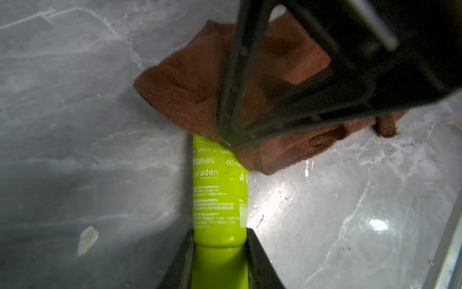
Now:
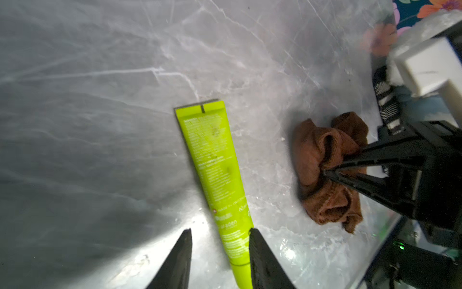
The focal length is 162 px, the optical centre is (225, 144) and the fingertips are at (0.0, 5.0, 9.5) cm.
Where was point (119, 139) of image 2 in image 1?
[18, 97]
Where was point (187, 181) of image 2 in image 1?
[125, 122]
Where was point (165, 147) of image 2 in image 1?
[83, 91]
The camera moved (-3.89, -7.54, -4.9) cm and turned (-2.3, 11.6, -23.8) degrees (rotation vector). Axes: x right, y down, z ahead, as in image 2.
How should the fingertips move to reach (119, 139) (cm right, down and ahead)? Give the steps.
Same point in image 1: (18, 97)
Lens distortion: small
With the camera's turn undone = (18, 97) rotated by (2.3, -11.6, 23.8) degrees = (-48, -48)
Disparity in y = -48 - 139 = -187 px
Pixels from centre = -48 - 144 = -192 px
Depth = (focal length × move down - pixels from centre × move ahead) / disparity = (162 × (-7.54) - (-192) × (-4.9)) / (-187) = (-1221.48 - 940.8) / (-187) = -2162.28 / (-187) = 11.6 cm
Right of the camera = (x - centre x) × depth / focal length = (119 - 225) × 11.6 / 162 = -7.6 cm
Down from the camera = (y - centre y) × depth / focal length = (139 - 144) × 11.6 / 162 = -0.4 cm
From the fingertips = (right, down, depth) - fingertips = (-7.6, -0.4, 11.6) - (0.0, 5.0, 9.5) = (-7.6, -5.4, 2.1) cm
If I closed now, would that point be between the fingertips? no
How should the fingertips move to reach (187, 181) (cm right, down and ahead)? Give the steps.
Same point in image 1: (125, 122)
Lens distortion: small
With the camera's turn undone = (125, 122) rotated by (2.3, -11.6, 23.8) degrees = (95, 59)
Disparity in y = 59 - 181 = -122 px
Pixels from centre = 59 - 144 = -85 px
Depth = (focal length × move down - pixels from centre × move ahead) / disparity = (162 × (-7.54) - (-85) × (-4.9)) / (-122) = (-1221.48 - 416.5) / (-122) = -1637.98 / (-122) = 13.4 cm
Right of the camera ≈ -3.1 cm
Down from the camera ≈ 2.9 cm
From the fingertips = (right, down, depth) - fingertips = (-3.1, 2.9, 13.4) - (0.0, 5.0, 9.5) = (-3.1, -2.1, 3.9) cm
If I closed now, would that point be between the fingertips? no
